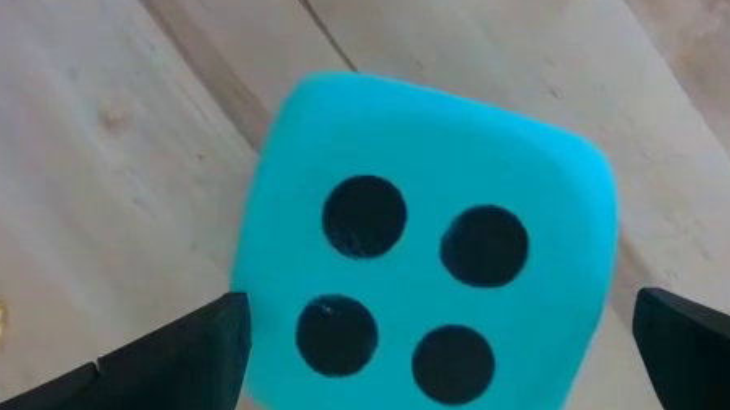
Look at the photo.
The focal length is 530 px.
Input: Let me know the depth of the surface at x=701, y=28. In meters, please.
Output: approx. 0.173 meters
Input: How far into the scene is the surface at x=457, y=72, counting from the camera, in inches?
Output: approx. 7.1 inches
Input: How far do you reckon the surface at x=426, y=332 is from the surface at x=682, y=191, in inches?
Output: approx. 4.9 inches
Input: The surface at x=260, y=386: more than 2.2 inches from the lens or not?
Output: yes
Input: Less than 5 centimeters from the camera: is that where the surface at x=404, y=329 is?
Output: no
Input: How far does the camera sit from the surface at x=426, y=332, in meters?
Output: approx. 0.108 meters
